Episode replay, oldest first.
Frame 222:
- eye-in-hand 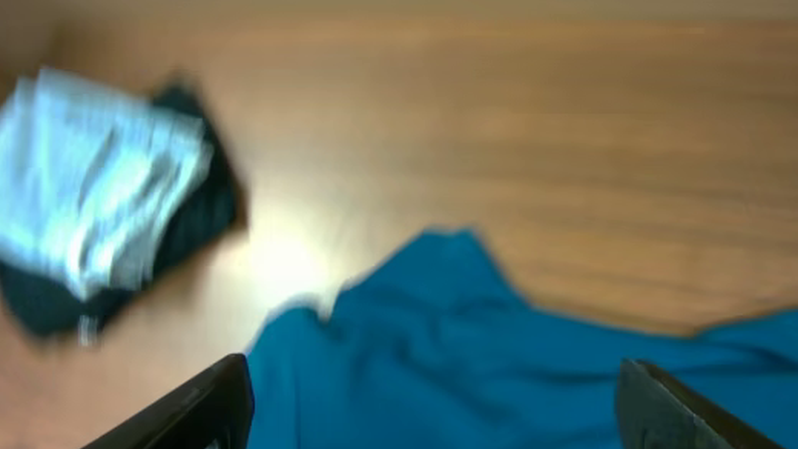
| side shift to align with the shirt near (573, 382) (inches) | right 4.7 |
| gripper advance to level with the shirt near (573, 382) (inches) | 11.0 |
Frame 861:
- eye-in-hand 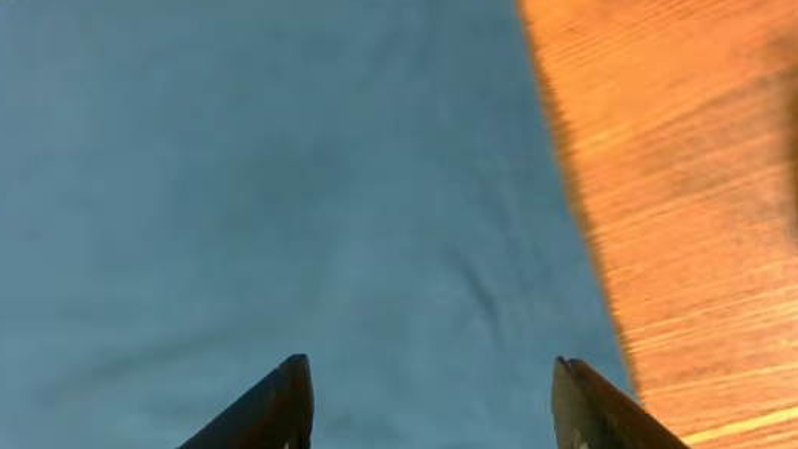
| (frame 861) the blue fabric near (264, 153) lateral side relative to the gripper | left |
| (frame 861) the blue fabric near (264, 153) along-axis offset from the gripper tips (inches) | 5.5 |
